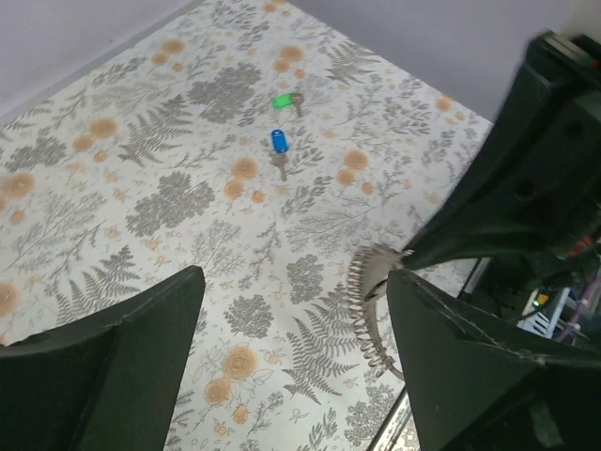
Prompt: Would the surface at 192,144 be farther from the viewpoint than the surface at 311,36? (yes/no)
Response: No

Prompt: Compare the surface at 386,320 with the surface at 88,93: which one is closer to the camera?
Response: The surface at 386,320

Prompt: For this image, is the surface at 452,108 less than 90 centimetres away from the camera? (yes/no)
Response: Yes

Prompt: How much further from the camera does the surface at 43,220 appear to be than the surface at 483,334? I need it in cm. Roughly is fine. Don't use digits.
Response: Forty-two centimetres

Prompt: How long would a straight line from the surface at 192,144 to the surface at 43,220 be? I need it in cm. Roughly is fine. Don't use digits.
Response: Twenty-four centimetres

